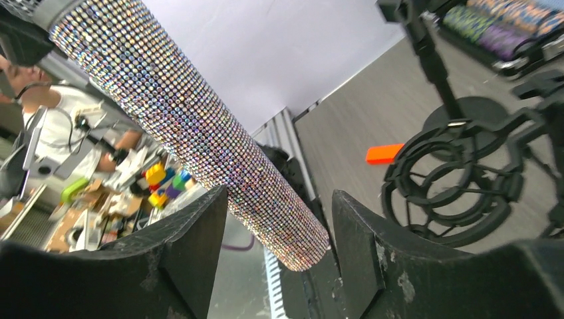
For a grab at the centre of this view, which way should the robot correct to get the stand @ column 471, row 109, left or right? right
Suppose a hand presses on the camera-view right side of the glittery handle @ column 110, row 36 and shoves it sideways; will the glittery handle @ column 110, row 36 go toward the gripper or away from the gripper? away from the gripper
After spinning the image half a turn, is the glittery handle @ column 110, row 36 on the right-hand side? yes
